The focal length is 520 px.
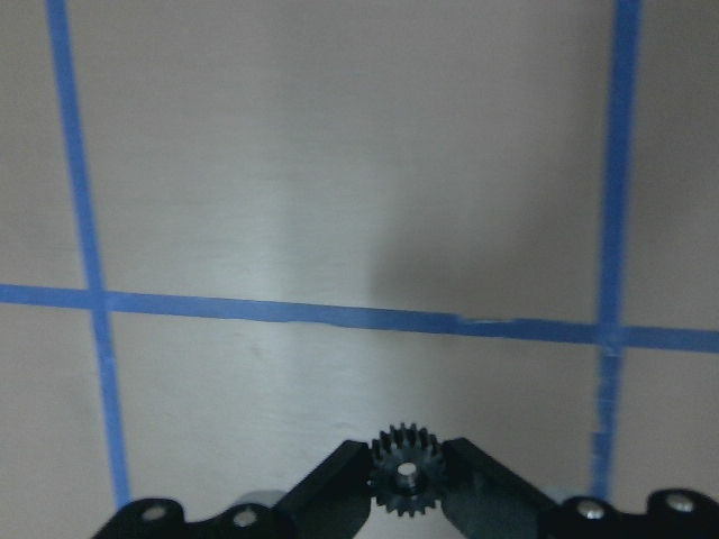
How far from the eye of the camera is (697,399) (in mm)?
229

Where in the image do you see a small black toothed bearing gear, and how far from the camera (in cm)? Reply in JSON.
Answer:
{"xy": [408, 469], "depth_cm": 13.1}

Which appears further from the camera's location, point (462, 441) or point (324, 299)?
point (324, 299)

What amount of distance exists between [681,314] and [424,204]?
11.9 centimetres

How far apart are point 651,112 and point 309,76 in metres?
0.140

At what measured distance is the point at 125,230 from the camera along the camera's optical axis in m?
0.249

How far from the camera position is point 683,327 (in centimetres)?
22.3

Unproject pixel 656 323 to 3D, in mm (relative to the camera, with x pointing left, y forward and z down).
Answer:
(-127, 224, 23)

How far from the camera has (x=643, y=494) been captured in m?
0.241

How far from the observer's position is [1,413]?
0.926 ft

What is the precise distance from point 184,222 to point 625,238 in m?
0.195

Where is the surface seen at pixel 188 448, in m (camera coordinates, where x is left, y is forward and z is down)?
(0.091, 0.270, 0.092)

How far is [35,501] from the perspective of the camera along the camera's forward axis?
0.958 ft

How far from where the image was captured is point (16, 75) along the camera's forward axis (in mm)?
240

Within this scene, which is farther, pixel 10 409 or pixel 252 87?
pixel 10 409

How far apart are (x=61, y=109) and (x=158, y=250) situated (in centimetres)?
7.8

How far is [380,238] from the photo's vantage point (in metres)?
0.233
